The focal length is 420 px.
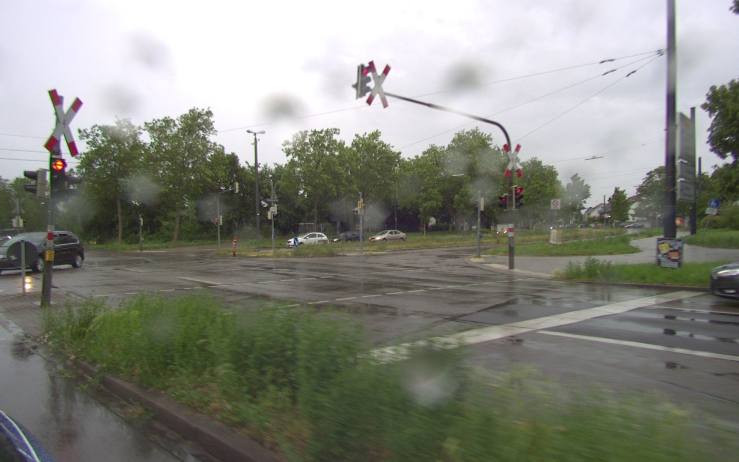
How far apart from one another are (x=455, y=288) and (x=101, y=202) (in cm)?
5648

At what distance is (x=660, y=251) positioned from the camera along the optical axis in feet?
43.9

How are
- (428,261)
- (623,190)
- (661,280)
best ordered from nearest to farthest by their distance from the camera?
(661,280)
(428,261)
(623,190)

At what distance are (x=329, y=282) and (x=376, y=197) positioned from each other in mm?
46553

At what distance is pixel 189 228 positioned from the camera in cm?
5225

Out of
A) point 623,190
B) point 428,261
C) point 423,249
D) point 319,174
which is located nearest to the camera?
point 428,261

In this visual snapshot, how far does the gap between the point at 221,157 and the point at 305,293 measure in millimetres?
39821

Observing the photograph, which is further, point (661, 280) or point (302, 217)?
point (302, 217)

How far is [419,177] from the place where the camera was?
61.8 metres

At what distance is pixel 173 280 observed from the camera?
42.7 feet

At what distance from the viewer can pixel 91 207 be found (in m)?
54.7

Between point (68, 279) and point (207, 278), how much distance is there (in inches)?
174

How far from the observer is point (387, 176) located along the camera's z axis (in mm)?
52416

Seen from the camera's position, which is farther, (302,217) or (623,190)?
(623,190)

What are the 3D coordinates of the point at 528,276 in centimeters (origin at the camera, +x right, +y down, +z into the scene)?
(525, 145, 1393)

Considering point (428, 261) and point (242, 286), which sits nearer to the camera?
point (242, 286)

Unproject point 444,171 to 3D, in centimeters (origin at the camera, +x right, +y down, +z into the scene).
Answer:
(1253, -958, 7016)

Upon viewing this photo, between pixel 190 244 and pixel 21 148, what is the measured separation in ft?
122

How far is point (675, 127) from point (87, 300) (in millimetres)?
16945

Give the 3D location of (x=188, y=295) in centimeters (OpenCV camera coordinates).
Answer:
(-439, 151, 1001)

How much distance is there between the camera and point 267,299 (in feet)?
30.7

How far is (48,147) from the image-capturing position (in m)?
8.23

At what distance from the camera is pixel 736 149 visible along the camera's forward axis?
92.0 feet
